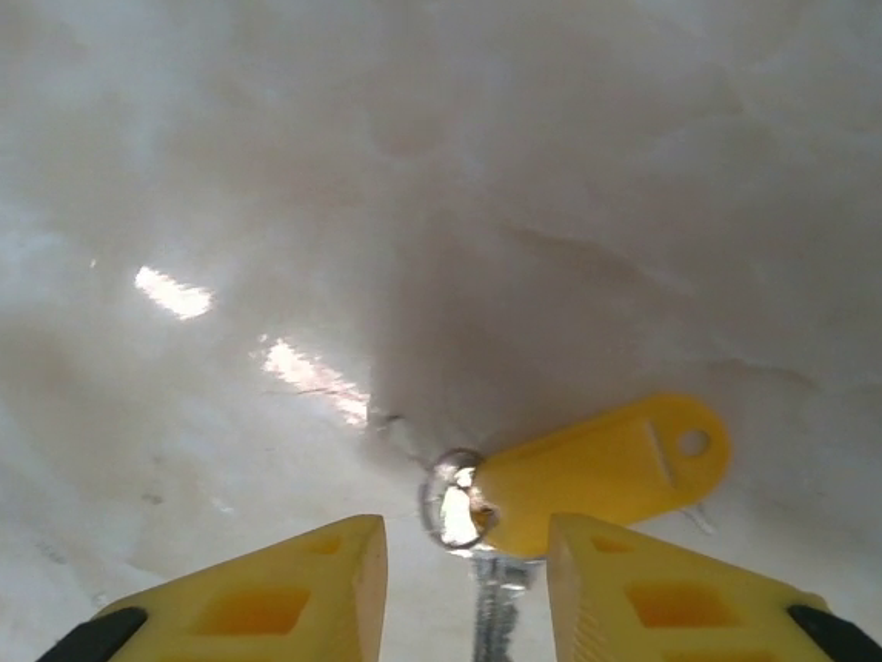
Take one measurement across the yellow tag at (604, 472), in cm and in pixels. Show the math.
Physical size ≈ 4.4 cm
Edges: (497, 510), (726, 431)
Size in the image = sqrt((726 - 497)^2 + (510 - 431)^2) = 242 px
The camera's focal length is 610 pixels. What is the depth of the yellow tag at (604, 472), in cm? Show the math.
Depth = focal length * physical size / size in the image = 610 * 4.4 / 242 = 11.1 cm
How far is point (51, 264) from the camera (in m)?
0.114
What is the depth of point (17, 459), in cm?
12.6
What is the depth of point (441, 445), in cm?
11.4
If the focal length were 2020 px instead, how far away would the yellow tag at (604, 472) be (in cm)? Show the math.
Depth = focal length * physical size / size in the image = 2020 * 4.4 / 242 = 36.7 cm
